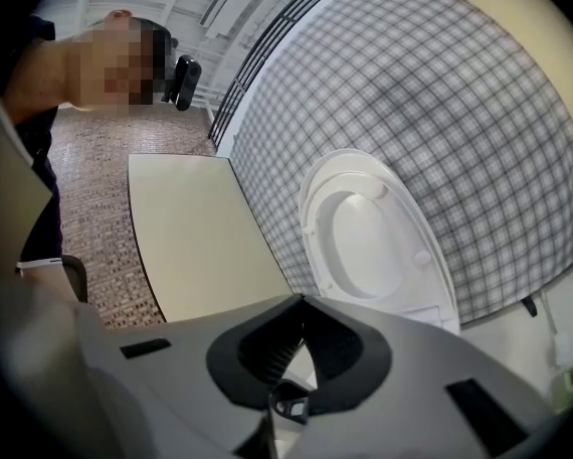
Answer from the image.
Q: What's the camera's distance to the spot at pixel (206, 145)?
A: 3151 mm
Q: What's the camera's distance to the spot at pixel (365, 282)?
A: 423 mm
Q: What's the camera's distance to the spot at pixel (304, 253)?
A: 940 mm
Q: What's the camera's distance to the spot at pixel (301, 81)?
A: 560 mm
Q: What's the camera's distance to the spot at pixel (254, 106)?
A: 853 mm
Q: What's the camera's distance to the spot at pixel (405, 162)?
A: 414 mm
